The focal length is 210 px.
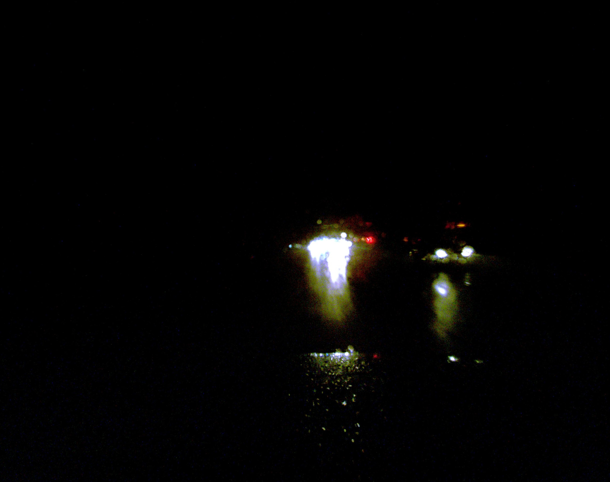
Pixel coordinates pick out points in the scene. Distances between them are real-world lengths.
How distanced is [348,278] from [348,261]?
7.58 meters

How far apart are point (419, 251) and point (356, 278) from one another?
19.5 ft

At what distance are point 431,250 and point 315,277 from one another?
7.63 m

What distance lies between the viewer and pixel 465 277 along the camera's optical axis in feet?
29.2

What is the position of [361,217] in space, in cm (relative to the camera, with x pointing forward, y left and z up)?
(5683, -1469, 699)

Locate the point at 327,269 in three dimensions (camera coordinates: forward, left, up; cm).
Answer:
(1260, -124, -152)

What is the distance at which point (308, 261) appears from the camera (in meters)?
18.4

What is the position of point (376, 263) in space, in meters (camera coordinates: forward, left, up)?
(15.30, -5.01, -1.40)

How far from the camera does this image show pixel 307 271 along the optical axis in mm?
11921

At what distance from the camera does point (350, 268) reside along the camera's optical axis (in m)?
12.6

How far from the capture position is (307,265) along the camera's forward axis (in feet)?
45.4

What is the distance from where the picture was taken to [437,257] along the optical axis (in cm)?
1237

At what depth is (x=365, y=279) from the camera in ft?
29.7

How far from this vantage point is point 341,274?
34.7 feet

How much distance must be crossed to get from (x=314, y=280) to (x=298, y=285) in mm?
937

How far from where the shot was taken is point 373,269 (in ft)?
38.5

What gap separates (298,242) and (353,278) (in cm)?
6919
